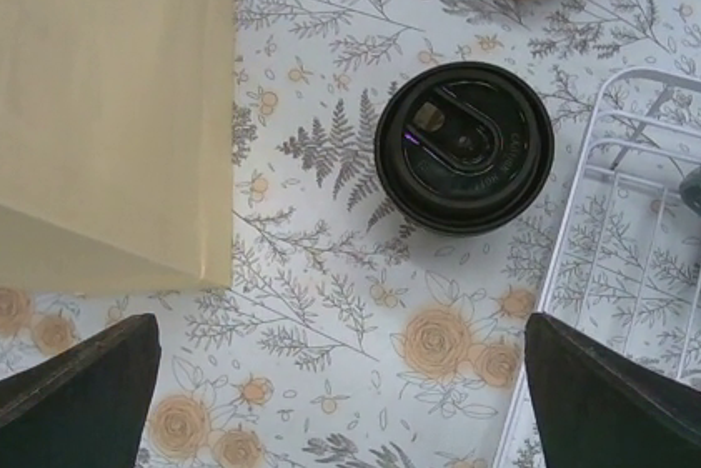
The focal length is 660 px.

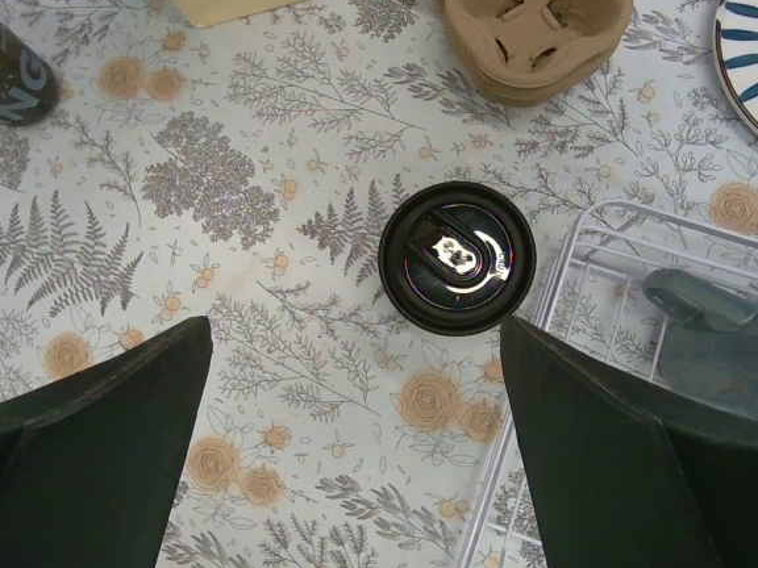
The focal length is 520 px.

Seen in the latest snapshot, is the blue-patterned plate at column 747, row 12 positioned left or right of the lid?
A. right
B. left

A

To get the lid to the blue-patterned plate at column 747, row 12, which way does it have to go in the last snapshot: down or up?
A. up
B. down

A

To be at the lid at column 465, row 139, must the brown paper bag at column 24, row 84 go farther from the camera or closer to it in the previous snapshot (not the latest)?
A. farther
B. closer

A

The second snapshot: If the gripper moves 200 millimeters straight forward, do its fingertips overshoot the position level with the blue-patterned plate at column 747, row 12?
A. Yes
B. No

B

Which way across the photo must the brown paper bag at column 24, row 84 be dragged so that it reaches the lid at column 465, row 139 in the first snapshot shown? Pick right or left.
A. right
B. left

A

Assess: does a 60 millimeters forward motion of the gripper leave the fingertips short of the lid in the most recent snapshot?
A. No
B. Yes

B

